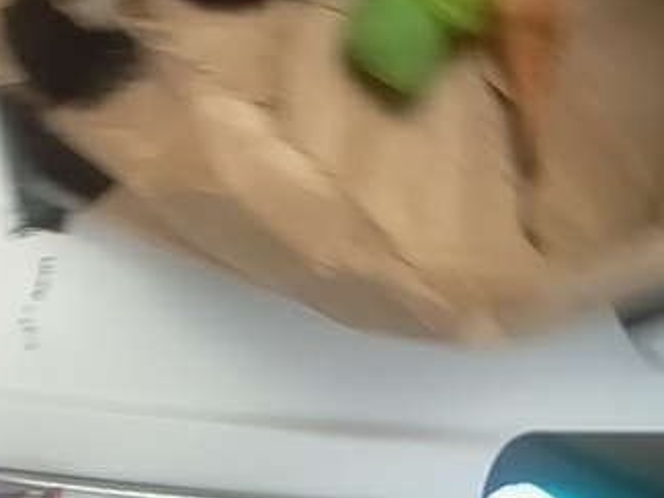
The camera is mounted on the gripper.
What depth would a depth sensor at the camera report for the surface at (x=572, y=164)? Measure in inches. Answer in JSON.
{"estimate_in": 11.1}
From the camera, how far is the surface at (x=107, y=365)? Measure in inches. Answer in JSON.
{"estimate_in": 10.0}
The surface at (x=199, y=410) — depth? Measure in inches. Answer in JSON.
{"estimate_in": 10.0}
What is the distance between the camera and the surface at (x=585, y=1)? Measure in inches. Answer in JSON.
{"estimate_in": 11.4}
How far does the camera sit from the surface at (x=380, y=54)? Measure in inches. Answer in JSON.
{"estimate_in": 10.2}
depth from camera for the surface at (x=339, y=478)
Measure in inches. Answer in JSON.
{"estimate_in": 10.2}
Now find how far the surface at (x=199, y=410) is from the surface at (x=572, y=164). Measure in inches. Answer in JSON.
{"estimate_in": 6.8}
